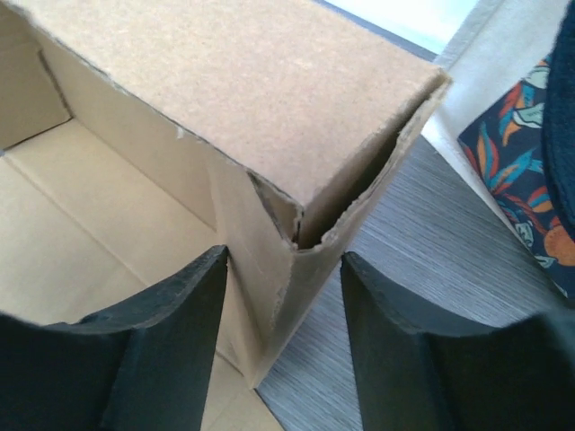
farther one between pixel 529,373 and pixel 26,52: pixel 26,52
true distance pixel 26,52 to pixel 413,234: 12 inches
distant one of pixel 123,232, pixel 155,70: pixel 123,232
